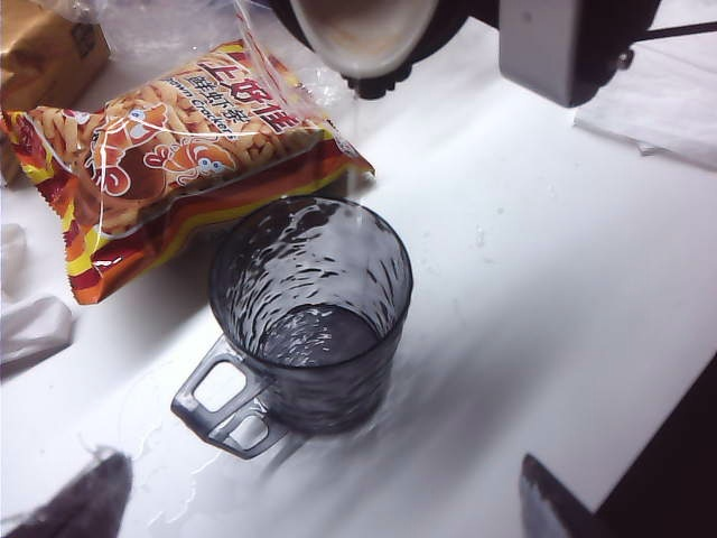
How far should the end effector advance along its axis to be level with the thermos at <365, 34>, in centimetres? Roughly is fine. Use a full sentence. Counting only the direction the gripper points, the thermos at <365, 34> is ahead of the jaw tips by 8 cm.
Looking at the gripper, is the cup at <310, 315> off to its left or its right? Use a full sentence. To line up with the cup at <310, 315>, the gripper must shift left.
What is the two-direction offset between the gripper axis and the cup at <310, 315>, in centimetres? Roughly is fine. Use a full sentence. The alignment correction needed for the cup at <310, 315> in gripper coordinates is 2 cm left and 7 cm down.
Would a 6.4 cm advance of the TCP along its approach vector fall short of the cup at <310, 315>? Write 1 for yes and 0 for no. 1
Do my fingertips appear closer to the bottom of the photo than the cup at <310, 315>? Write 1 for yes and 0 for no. 1.
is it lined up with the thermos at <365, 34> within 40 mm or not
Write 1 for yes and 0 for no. 0
